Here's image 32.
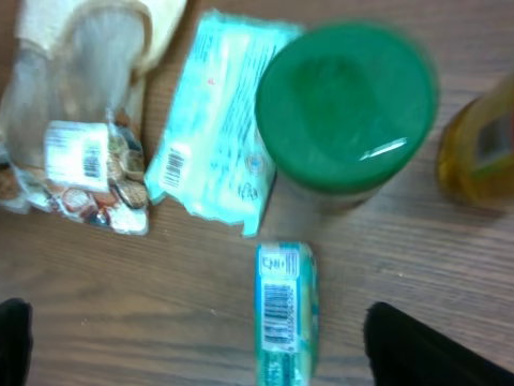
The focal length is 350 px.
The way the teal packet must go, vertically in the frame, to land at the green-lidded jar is up.
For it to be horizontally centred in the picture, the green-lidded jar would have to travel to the left.
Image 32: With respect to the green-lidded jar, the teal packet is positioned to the left in the frame.
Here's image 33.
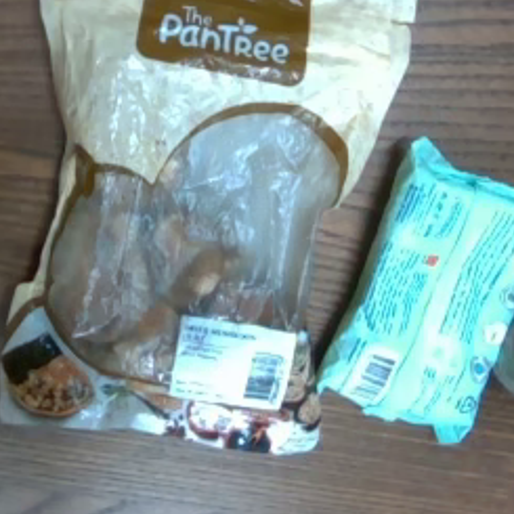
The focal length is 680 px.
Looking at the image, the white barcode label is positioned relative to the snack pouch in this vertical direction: down.
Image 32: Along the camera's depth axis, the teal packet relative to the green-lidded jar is farther.
